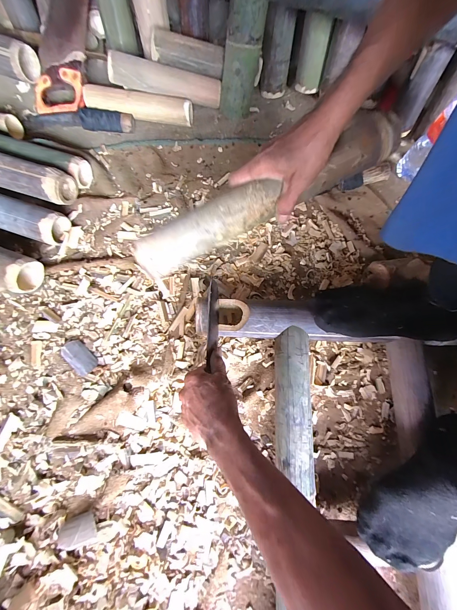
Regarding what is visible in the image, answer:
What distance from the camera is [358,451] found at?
0.451 m

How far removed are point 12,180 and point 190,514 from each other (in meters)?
0.700

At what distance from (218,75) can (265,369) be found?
2.277 feet

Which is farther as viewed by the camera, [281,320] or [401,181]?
[401,181]

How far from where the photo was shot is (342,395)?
475mm

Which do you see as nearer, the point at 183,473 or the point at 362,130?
the point at 362,130

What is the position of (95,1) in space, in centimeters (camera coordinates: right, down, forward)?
(-30.8, -70.3, 57.6)

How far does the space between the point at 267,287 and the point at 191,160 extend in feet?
1.209

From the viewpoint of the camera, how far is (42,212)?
1.618 ft

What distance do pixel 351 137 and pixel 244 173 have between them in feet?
0.521

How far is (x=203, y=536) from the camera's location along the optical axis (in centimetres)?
41.4

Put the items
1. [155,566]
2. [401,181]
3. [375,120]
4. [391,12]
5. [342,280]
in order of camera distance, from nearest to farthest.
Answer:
[391,12], [375,120], [155,566], [342,280], [401,181]

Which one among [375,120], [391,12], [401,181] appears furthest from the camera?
[401,181]

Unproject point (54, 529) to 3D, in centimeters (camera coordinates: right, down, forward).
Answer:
(-28.8, 37.0, 40.9)

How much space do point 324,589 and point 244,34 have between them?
81.2cm

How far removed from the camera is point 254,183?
350mm

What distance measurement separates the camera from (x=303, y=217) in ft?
1.897

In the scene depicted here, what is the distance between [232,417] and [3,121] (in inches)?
31.19

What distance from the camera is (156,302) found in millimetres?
501

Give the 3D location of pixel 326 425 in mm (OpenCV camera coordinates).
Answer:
(183, 226, 467)

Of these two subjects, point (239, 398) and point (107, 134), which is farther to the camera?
point (107, 134)

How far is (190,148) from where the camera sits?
2.024 feet

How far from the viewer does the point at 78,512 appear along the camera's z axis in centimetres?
41.4
